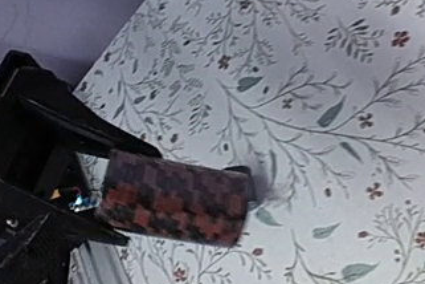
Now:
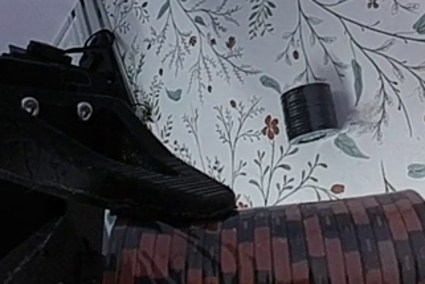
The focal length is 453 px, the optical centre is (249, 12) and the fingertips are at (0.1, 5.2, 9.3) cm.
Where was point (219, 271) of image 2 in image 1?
[150, 211]
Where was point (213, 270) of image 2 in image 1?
[147, 210]
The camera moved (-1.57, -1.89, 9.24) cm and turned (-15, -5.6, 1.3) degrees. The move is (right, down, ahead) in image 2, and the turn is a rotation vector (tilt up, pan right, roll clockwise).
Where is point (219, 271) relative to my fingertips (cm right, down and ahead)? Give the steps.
Match in image 1: (150, 211)
Lens distortion: noticeable, but triangulation still works here
Corrected for the turn = (150, 211) rotated by (15, 5.6, -1.3) degrees = (204, 81)
Parallax in y = 81 - 271 = -190 px
Pixels from centre = 81 - 12 = 69 px
Depth = (focal length * move down - pixels from centre * move ahead) / parallax = (453 * (-1.89) - 69 * 9.24) / (-190) = (-856.17 - 637.56) / (-190) = -1493.73 / (-190) = 7.9 cm
Right of the camera ≈ -0.6 cm
Down from the camera ≈ 5.1 cm
From the fingertips = (right, down, depth) - fingertips = (-0.6, 5.1, 7.9) - (0.1, 5.2, 9.3) = (-0.7, -0.1, -1.4) cm
Between the fingers? yes
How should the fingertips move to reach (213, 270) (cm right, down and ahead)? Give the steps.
Match in image 1: (147, 210)
Lens distortion: noticeable, but triangulation still works here
Corrected for the turn = (147, 210) rotated by (15, 5.6, -1.3) degrees = (201, 80)
Parallax in y = 80 - 270 = -190 px
Pixels from centre = 80 - 12 = 68 px
Depth = (focal length * move down - pixels from centre * move ahead) / parallax = (453 * (-1.89) - 68 * 9.24) / (-190) = (-856.17 - 628.32) / (-190) = -1484.49 / (-190) = 7.8 cm
Right of the camera ≈ -0.7 cm
Down from the camera ≈ 5.0 cm
From the fingertips = (right, down, depth) - fingertips = (-0.7, 5.0, 7.8) - (0.1, 5.2, 9.3) = (-0.8, -0.2, -1.5) cm
Between the fingers? yes
